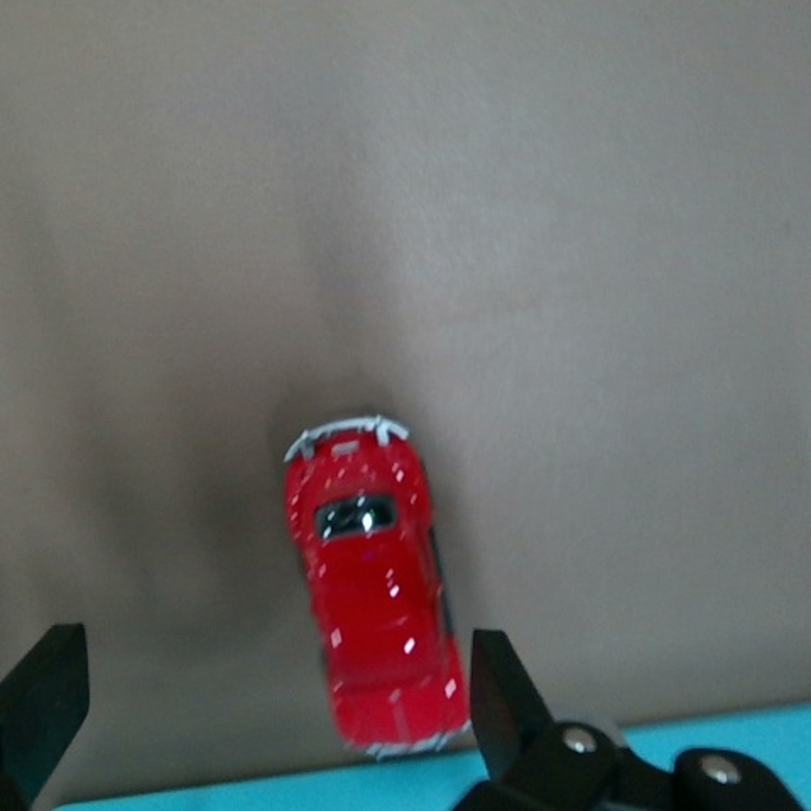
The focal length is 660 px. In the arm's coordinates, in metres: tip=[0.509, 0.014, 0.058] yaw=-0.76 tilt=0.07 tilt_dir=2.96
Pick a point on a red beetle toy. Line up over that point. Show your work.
Red beetle toy: at (372, 602)
Spot straight below the gripper: (299, 584)
Error right in the image ≈ 0.022 m
Error up in the image ≈ -0.003 m
Image right, in the arm's axes = (cos(yaw), sin(yaw)) = (cos(-0.76), sin(-0.76)) = (0.725, -0.689)
Image up, in the arm's axes = (-sin(yaw), cos(yaw)) = (0.689, 0.725)
Move = error right × image right + error up × image up = 0.022 × (0.725, -0.689) + (-0.003) × (0.689, 0.725) = (0.014, -0.017) m
New position = tip + move = (0.509, 0.014) + (0.014, -0.017) = (0.523, -0.003) m
Length of the move = √(0.014² + (-0.017)²) = 0.022 m
Already lined up (within 0.02 m)? 0.022 ≥ 0.02, so no
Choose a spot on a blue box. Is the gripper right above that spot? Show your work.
Blue box: at (401, 786)
Spot straight below the gripper: (299, 584)
Error right in the image ≈ 0.032 m
Error up in the image ≈ -0.083 m
Image right, in the arm's axes = (cos(yaw), sin(yaw)) = (cos(-0.76), sin(-0.76)) = (0.725, -0.689)
Image up, in the arm's axes = (-sin(yaw), cos(yaw)) = (0.689, 0.725)
Move = error right × image right + error up × image up = 0.032 × (0.725, -0.689) + (-0.083) × (0.689, 0.725) = (-0.034, -0.082) m
New position = tip + move = (0.509, 0.014) + (-0.034, -0.082) = (0.475, -0.068) m
Length of the move = √((-0.034)² + (-0.082)²) = 0.089 m
Lined up (within 0.02 m)? 0.089 ≥ 0.02, so no
